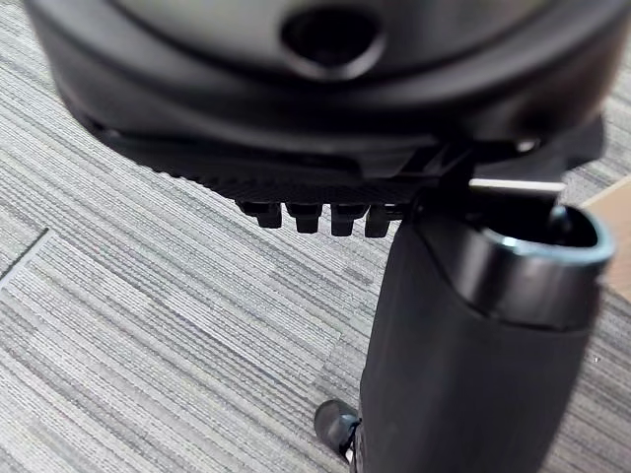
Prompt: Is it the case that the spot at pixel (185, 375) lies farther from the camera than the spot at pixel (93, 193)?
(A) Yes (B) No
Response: B

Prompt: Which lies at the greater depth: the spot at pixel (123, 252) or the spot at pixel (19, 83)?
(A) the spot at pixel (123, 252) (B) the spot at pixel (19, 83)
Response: B

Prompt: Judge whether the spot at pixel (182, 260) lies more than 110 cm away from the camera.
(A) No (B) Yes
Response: A

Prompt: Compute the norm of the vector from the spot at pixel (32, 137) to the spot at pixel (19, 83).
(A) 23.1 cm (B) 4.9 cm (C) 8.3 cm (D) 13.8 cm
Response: D

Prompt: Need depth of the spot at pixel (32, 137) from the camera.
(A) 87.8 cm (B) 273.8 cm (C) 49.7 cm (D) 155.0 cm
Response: C

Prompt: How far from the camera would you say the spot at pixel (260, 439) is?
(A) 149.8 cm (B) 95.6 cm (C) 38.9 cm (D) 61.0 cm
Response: C

